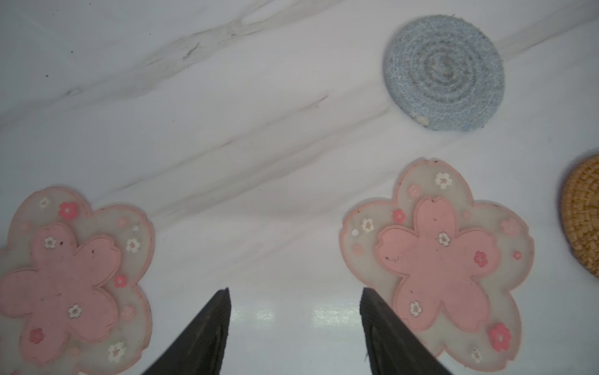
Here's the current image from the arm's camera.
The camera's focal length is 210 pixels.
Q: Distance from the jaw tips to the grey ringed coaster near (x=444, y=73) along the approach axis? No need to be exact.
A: 15 cm
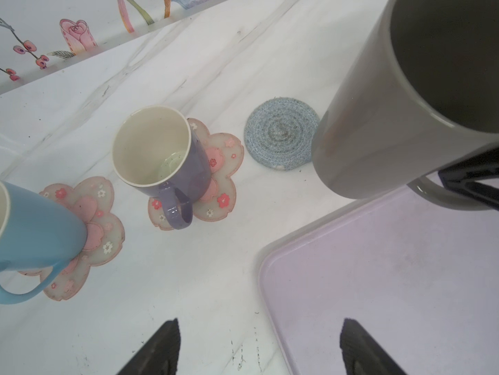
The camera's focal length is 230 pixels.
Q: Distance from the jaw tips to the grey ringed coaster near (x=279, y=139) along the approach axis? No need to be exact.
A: 26 cm
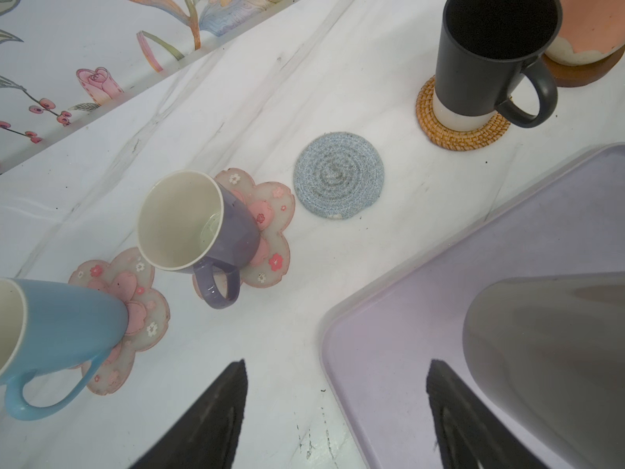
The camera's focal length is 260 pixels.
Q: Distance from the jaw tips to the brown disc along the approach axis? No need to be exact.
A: 27 cm
